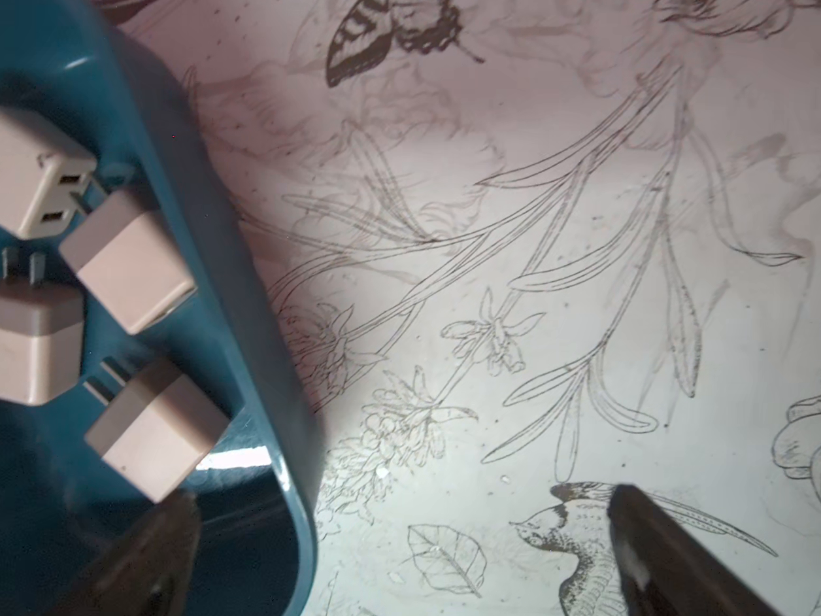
The alignment correction needed for the plug at (9, 164) in the end effector's frame is 16.1cm left and 4.3cm up.
The forward distance from the fingertips along the gripper's axis to the plug at (9, 164) is 11.3cm.
